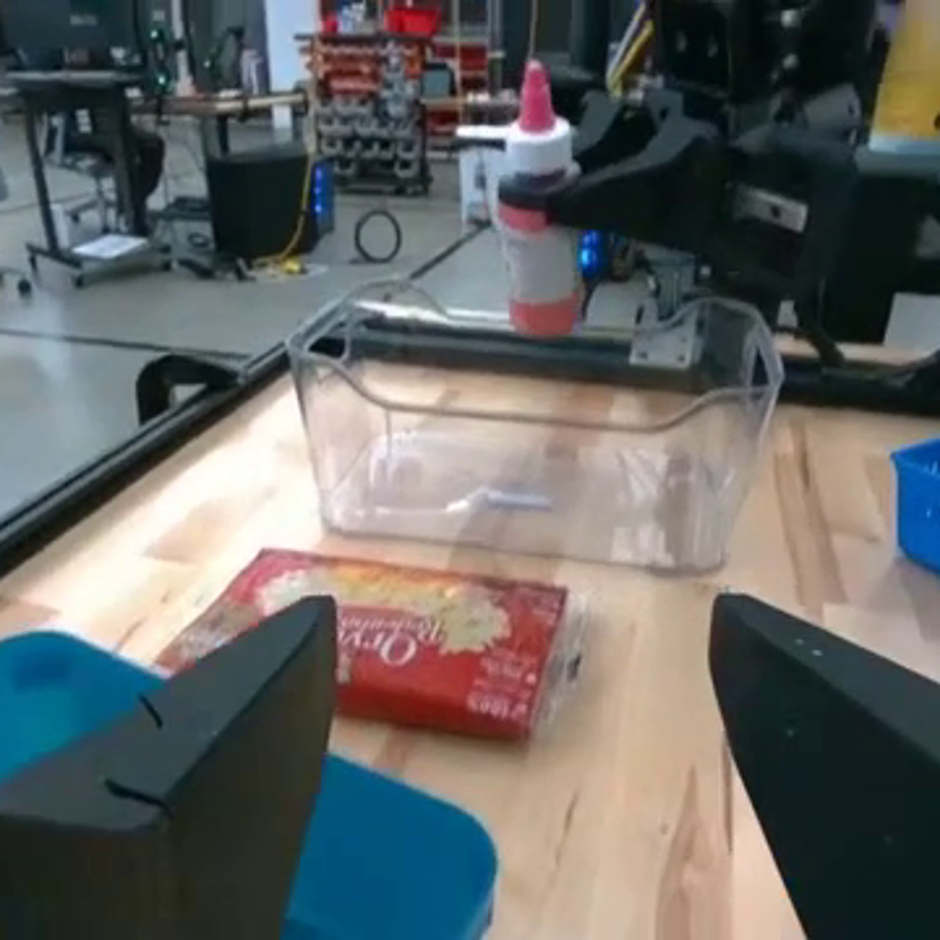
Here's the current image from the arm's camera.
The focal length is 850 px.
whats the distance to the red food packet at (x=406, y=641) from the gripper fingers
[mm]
~251 mm

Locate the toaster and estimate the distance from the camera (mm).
not in frame

